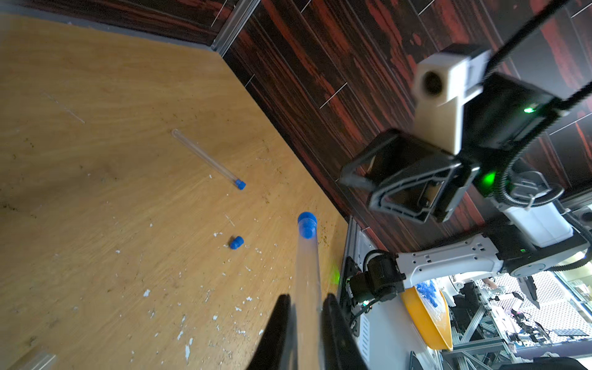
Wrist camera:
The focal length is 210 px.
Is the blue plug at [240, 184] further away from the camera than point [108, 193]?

yes

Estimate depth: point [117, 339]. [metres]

around 0.212 m

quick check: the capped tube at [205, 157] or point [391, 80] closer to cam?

the capped tube at [205, 157]

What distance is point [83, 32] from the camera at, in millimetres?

around 351 mm

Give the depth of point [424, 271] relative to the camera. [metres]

around 0.468 m

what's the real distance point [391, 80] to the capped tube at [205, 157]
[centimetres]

around 54.8 cm

